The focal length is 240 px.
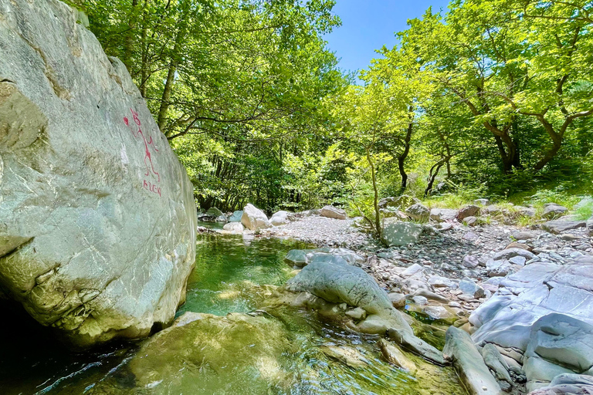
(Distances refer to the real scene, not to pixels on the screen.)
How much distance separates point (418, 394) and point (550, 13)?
1156 cm

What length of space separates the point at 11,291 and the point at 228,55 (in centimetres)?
530

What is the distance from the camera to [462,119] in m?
12.9

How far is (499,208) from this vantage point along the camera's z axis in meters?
9.35

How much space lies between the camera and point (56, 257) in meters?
1.71

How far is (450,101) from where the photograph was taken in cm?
1345

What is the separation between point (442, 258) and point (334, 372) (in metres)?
5.36

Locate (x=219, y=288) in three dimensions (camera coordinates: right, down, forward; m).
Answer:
(-1.48, 1.75, 4.69)

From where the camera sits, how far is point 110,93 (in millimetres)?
2369

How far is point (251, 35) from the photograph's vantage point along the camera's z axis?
22.2 ft

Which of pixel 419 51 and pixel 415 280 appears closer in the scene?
pixel 415 280

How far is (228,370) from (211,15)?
5313mm

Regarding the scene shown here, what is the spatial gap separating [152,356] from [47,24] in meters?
2.83

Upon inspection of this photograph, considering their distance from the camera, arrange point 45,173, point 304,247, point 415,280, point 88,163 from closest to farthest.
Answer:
point 45,173 < point 88,163 < point 415,280 < point 304,247

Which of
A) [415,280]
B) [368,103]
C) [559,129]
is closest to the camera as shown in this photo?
[415,280]

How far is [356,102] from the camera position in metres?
6.85

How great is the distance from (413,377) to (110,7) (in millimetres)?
5737

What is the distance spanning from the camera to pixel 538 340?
2.57 meters

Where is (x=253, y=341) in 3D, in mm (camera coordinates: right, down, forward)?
(-485, 1630, 2748)

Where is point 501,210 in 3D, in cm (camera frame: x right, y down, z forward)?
(770, 48, 912)

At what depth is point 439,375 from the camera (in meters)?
2.54

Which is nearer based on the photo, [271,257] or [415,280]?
[415,280]

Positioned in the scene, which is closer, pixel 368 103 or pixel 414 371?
pixel 414 371
